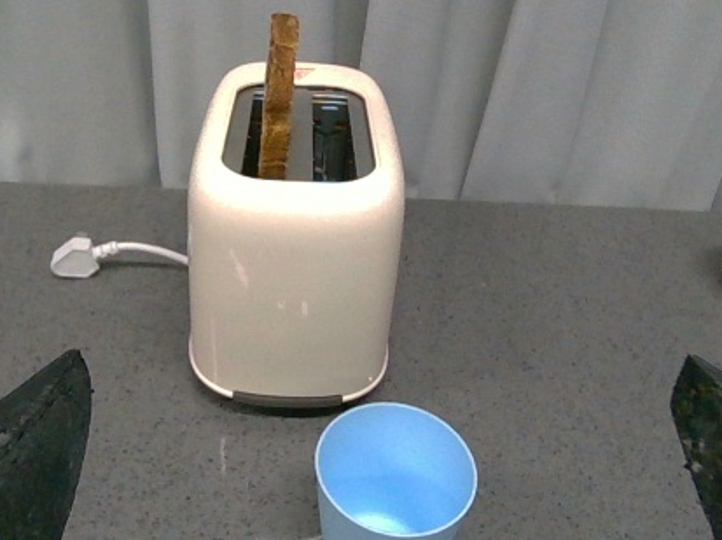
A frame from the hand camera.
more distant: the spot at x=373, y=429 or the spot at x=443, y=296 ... The spot at x=443, y=296
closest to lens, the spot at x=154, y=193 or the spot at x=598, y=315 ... The spot at x=598, y=315
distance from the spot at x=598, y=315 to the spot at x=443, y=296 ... 129 mm
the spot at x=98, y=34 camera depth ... 613 mm
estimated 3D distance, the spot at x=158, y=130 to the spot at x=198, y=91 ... 60 mm
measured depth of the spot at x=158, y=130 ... 671 mm
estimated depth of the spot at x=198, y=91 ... 647 mm
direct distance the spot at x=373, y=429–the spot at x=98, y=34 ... 453 mm
